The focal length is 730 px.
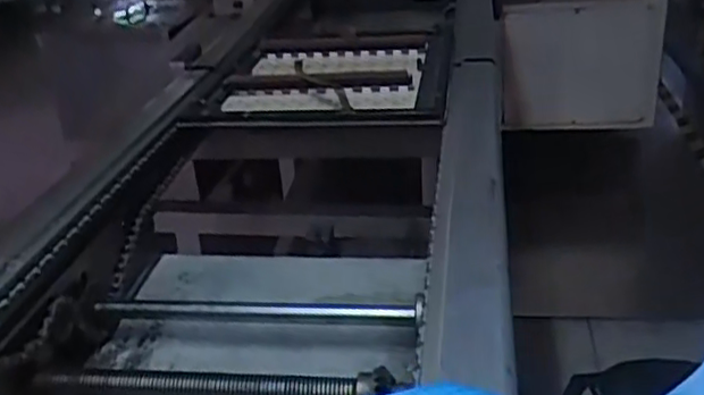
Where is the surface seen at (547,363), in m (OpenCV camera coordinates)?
(0.411, 0.349, 1.533)

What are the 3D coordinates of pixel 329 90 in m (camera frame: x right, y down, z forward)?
(-0.022, -0.108, 0.734)

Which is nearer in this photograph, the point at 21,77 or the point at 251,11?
the point at 251,11

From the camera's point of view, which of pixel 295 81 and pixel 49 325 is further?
pixel 295 81

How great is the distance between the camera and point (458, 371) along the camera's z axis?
37.1 centimetres

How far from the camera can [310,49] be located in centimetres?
84.6

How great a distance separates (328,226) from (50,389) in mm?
587

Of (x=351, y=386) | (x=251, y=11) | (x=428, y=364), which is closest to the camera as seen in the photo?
(x=428, y=364)

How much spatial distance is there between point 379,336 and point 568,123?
1282 millimetres

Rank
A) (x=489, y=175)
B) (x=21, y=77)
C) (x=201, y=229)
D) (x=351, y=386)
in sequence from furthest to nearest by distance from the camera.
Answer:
1. (x=21, y=77)
2. (x=201, y=229)
3. (x=489, y=175)
4. (x=351, y=386)

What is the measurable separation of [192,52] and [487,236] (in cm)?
75.9

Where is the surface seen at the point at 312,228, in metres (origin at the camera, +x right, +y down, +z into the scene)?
(-0.057, 0.046, 1.067)

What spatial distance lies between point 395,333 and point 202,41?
0.675m

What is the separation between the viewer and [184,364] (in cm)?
57.0

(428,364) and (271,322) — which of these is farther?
(271,322)

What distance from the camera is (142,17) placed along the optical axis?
1.638 metres

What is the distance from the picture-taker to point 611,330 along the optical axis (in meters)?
1.483

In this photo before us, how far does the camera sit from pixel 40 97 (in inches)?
73.73

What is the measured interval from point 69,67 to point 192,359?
1.418 metres

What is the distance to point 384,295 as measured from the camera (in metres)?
0.627

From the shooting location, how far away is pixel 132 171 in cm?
64.1

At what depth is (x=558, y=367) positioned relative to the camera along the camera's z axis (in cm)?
152.7

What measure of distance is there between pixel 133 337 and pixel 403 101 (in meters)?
0.331
